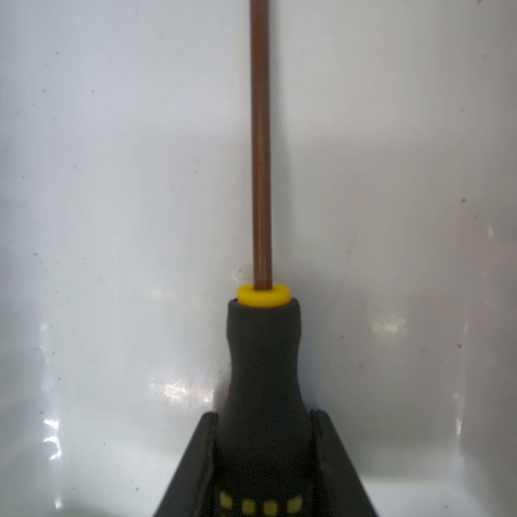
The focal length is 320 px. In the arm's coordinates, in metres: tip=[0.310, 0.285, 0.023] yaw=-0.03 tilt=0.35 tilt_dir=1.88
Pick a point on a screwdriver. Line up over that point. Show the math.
Screwdriver: pixel (260, 359)
Spot straight below the gripper: (271, 429)
Error right in the picture ≈ -0.002 m
Error up in the picture ≈ 0.026 m
Picture right, in the arm's axes = (cos(yaw), sin(yaw)) = (cos(-0.03), sin(-0.03)) = (1.000, -0.030)
Picture up, in the arm's axes = (-sin(yaw), cos(yaw)) = (0.030, 1.000)
Move = error right × picture right + error up × picture up = -0.002 × (1.000, -0.030) + 0.026 × (0.030, 1.000) = (-0.001, 0.026) m
Target = tip + move = (0.310, 0.285) + (-0.001, 0.026) = (0.309, 0.311) m
Length of the move = √((-0.001)² + 0.026²) = 0.026 m
Lined up before the move (within 0.02 m)? 0.026 ≥ 0.02, so no
